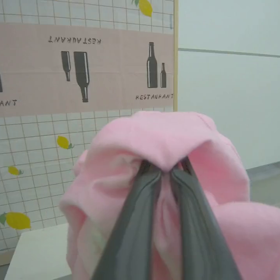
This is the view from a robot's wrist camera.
Q: Estimate how far from the lens the surface at (265, 104) is. [meters] No need to be exact. Answer in JSON.
A: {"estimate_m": 1.23}
Q: Estimate how far from the lens the white partition at (240, 77) is. [meters] No need to be exact. Answer in JSON.
A: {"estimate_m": 1.12}
Q: Estimate how far from the lens the surface at (266, 127) is. [meters] No need to be exact. Answer in JSON.
A: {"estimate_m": 1.29}
Q: Estimate how far from the lens the surface at (170, 62) is. [meters] No need to be exact. Answer in JSON.
A: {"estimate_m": 0.79}
Q: Estimate how far from the lens the surface at (195, 85) is. [meters] No need to be exact. Answer in JSON.
A: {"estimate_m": 1.04}
Q: Estimate how far from the lens the surface at (120, 38) is. [meters] No need to be exact. Answer in JSON.
A: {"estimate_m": 0.71}
